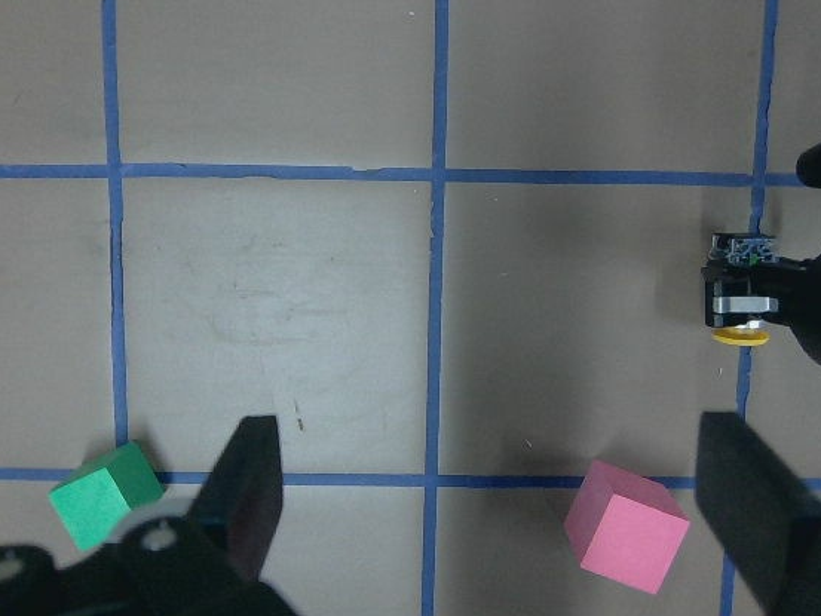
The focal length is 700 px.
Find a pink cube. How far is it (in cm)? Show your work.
Location: (625, 524)
Edge pixels: (573, 503), (676, 551)
Size in the image = √((676 - 573)² + (551 - 503)²) = 114 px
Physical size ≈ 8.0 cm
Depth = focal length · physical size / size in the image = 700 · 8.0 / 114 = 49.1 cm
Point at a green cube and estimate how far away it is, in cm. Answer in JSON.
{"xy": [118, 483], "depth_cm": 48.5}
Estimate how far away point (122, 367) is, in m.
0.525
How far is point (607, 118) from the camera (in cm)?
50.8
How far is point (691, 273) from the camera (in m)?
0.522
